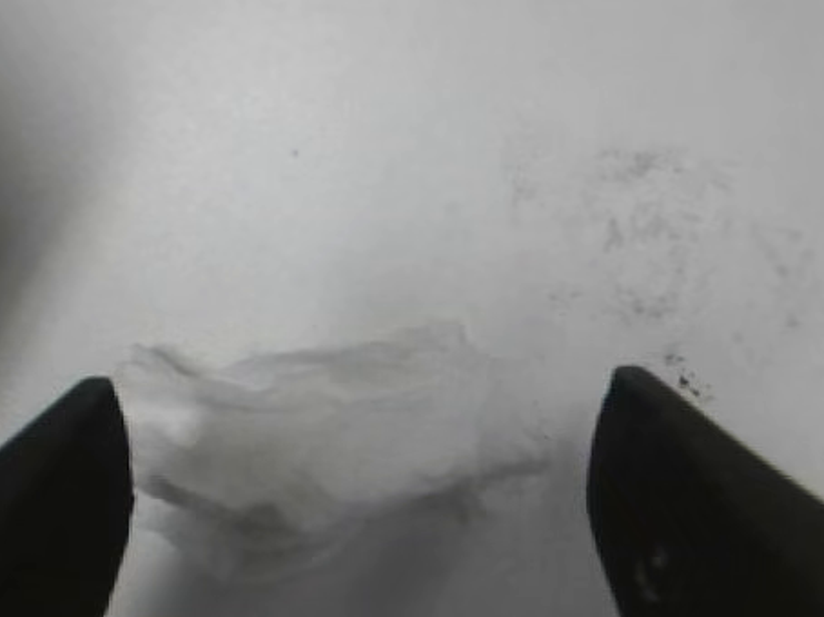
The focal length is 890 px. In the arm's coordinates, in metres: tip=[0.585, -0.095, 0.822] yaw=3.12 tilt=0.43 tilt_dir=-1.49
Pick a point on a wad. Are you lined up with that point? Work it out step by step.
Wad: pixel (316, 441)
Going straight down, the gripper lands at: (371, 403)
Error right in the picture ≈ -0.010 m
Error up in the picture ≈ -0.007 m
Picture right, in the arm's axes = (cos(yaw), sin(yaw)) = (cos(3.12), sin(3.12)) = (-1.000, 0.022)
Picture up, in the arm's axes = (-sin(yaw), cos(yaw)) = (-0.022, -1.000)
Move = error right * picture right + error up * picture up = -0.010 * (-1.000, 0.022) + (-0.007) * (-0.022, -1.000) = (0.010, 0.007) m
New position = tip + move = (0.585, -0.095) + (0.010, 0.007) = (0.595, -0.088) m
Length of the move = sqrt(0.010^2 + 0.007^2) = 0.012 m
Lined up (within 0.02 m)? 0.012 < 0.02, so yes
